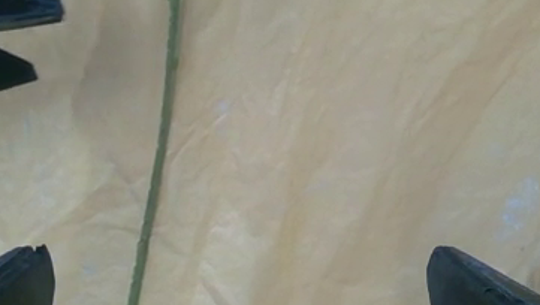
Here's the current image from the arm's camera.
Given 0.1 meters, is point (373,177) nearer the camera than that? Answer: No
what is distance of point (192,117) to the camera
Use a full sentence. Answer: The estimated depth of point (192,117) from the camera is 0.404 meters.
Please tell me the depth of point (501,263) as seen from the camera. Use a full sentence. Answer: The distance from the camera to point (501,263) comes out to 0.250 meters.
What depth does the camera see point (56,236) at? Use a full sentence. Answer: Point (56,236) is at a depth of 0.426 meters.
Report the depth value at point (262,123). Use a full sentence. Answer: Point (262,123) lies at roughly 0.376 meters from the camera.
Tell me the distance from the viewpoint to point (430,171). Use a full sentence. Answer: Point (430,171) sits 0.302 meters from the camera.
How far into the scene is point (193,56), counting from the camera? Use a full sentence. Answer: The camera is separated from point (193,56) by 0.425 meters.
